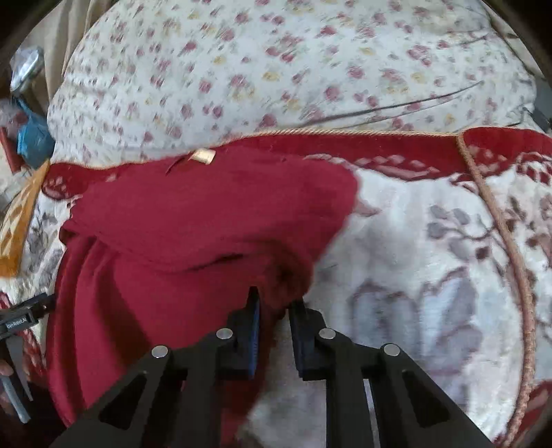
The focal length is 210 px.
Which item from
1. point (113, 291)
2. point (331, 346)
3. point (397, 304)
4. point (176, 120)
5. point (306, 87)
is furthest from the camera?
point (176, 120)

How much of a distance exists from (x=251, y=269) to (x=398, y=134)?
13.04 inches

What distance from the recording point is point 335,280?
0.143 m

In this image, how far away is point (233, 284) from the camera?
0.143 m

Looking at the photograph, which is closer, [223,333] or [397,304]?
[223,333]

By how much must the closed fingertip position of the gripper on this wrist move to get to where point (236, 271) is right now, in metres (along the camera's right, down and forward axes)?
(-0.027, -0.012, 0.020)

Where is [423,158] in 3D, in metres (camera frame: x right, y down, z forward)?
(0.228, -0.120, 0.243)

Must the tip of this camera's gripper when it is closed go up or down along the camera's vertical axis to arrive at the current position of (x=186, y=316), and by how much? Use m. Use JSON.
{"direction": "down", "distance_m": 0.020}

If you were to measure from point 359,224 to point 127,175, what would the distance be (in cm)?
35.4

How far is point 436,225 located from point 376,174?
95 mm

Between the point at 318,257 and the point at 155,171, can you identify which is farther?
the point at 155,171

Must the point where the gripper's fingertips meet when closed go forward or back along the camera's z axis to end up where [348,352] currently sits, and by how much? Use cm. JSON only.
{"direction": "back", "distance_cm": 6.4}

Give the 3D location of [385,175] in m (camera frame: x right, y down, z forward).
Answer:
(0.135, -0.073, 0.219)

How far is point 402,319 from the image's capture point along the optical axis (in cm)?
11.7

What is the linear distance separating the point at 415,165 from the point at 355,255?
0.191 meters

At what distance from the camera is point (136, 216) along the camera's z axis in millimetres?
190

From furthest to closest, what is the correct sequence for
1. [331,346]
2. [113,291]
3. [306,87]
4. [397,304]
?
[306,87] → [113,291] → [397,304] → [331,346]

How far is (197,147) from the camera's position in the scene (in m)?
0.366

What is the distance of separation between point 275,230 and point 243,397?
0.114 metres

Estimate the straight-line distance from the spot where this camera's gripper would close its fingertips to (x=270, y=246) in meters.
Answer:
0.033

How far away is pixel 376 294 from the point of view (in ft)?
0.435

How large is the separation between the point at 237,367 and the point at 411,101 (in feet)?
1.359

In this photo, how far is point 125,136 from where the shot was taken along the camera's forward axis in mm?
364

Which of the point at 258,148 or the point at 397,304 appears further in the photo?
the point at 258,148

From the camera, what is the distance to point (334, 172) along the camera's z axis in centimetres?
18.3

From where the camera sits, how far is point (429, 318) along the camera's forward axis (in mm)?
111

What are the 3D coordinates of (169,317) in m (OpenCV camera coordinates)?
(-0.076, 0.059, 0.135)
